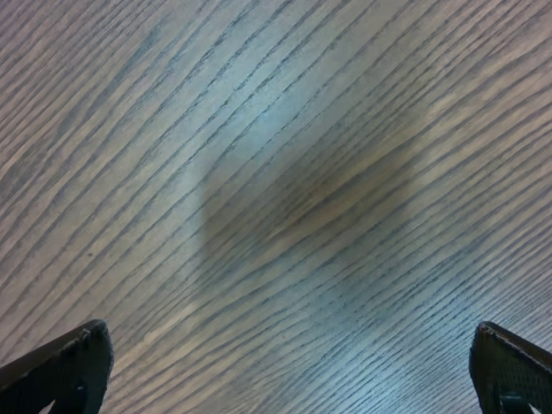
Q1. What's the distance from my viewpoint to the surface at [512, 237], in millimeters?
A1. 195 millimeters

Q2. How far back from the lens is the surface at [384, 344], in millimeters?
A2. 210 millimeters

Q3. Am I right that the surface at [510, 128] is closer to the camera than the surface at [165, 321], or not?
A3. yes

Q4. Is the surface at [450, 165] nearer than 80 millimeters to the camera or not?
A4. no

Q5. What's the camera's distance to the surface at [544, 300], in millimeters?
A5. 200 millimeters

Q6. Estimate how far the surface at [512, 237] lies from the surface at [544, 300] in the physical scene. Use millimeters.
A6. 42 millimeters

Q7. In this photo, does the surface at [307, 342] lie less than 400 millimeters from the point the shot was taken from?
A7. yes

